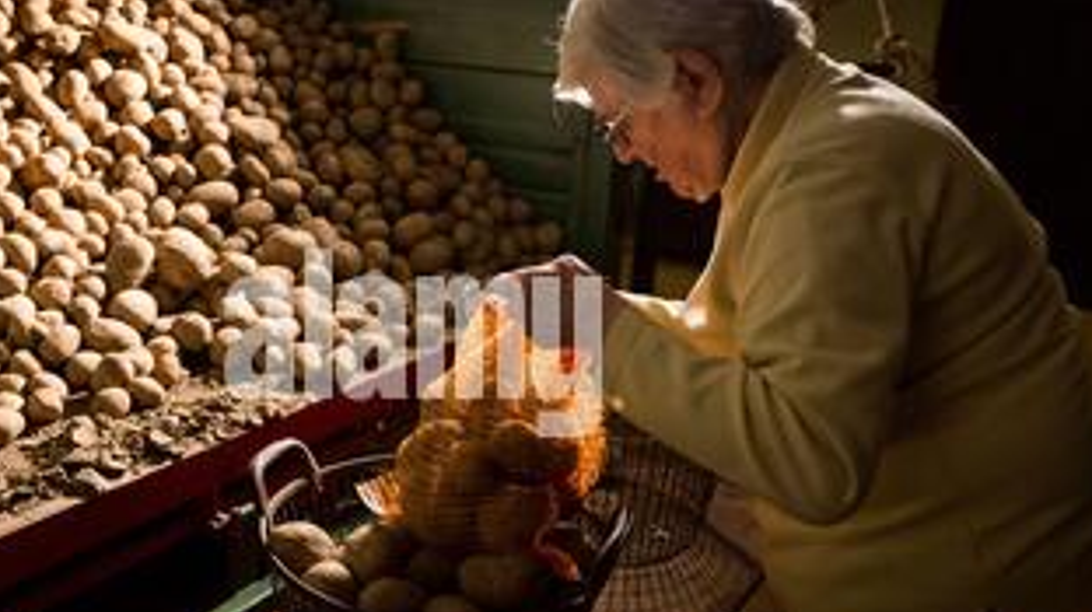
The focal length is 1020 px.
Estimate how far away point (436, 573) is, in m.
1.477
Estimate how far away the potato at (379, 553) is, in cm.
149.7
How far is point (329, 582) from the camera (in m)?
1.436
